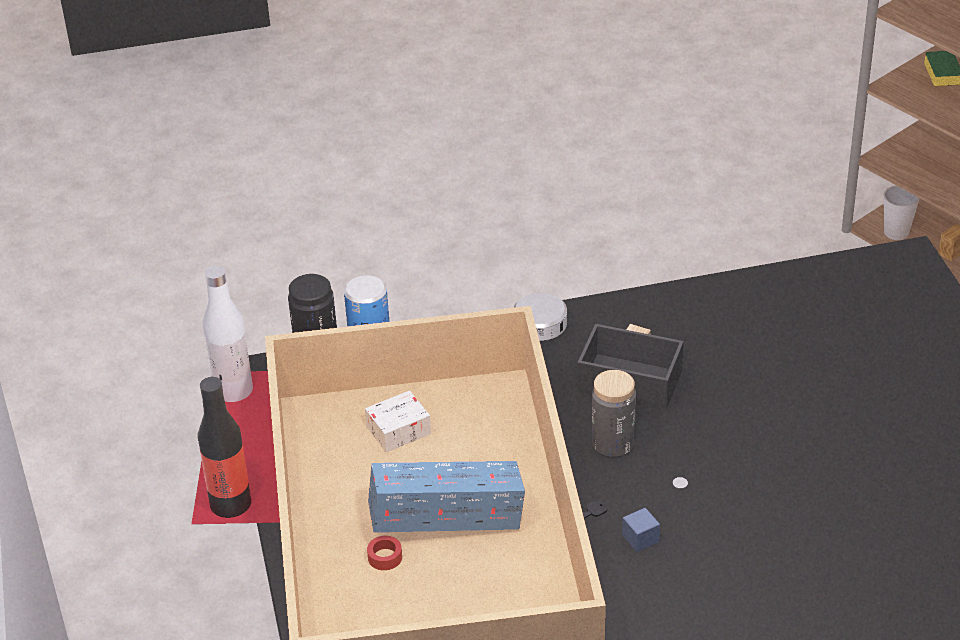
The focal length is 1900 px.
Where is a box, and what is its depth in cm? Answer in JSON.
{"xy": [445, 496], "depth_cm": 260.4}
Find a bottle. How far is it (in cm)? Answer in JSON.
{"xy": [226, 338], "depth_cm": 281.1}
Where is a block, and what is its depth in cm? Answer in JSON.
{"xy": [641, 529], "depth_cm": 261.4}
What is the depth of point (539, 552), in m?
2.63
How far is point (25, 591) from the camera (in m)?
2.74
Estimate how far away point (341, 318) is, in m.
4.00
